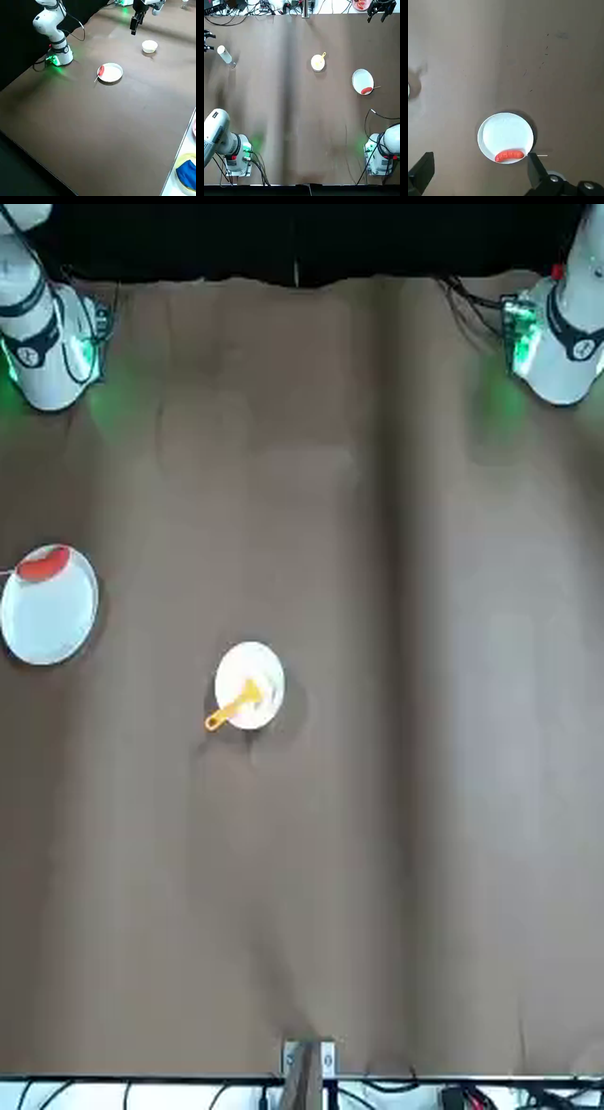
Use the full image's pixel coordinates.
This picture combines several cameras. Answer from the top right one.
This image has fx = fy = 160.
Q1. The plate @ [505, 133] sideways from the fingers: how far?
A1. Something like 5.7 cm to the right.

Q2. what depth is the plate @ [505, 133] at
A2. Somewhere near 53.1 cm.

